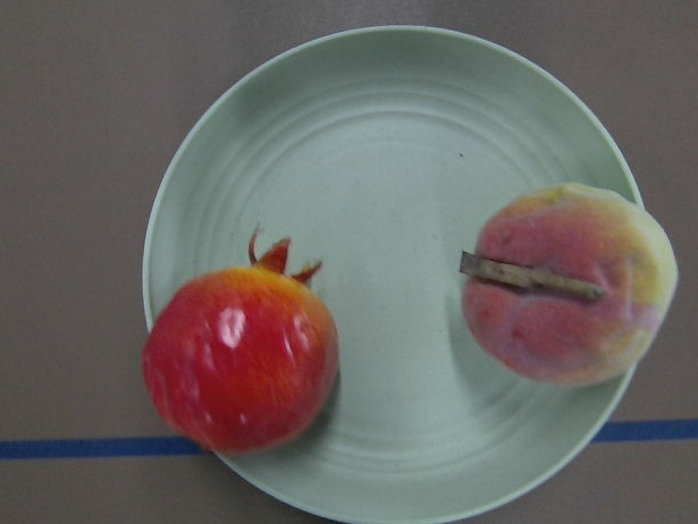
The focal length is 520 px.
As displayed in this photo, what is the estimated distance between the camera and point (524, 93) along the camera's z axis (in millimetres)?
245

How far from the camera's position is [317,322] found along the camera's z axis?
21.0 centimetres

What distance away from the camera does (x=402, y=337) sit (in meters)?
0.26

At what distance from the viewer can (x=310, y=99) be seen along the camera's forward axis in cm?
25.4

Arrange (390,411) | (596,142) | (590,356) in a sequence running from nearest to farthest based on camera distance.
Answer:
1. (590,356)
2. (596,142)
3. (390,411)

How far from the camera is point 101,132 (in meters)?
0.28

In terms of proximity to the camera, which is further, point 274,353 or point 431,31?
point 431,31

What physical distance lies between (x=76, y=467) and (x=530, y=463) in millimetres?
228

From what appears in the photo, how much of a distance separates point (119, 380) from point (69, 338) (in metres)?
0.04

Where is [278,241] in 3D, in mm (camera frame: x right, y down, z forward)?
(-35, -11, 262)

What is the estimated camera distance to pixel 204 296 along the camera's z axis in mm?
200

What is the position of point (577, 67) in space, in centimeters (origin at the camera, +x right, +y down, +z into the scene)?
(11.5, -9.8, 26.3)

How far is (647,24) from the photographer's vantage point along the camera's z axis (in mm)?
261

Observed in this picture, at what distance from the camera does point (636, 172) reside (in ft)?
0.86

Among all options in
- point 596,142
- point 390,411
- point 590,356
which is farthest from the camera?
point 390,411

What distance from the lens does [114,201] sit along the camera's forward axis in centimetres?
27.5

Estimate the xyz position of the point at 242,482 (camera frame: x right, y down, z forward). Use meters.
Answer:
(-0.055, 0.113, 0.269)

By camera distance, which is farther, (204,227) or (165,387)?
(204,227)

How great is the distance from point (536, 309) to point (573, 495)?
12.6 cm

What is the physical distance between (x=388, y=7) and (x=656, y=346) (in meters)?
0.22

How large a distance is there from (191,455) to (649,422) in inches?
9.11

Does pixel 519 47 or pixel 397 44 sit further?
pixel 519 47

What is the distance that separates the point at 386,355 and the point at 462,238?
0.07 meters
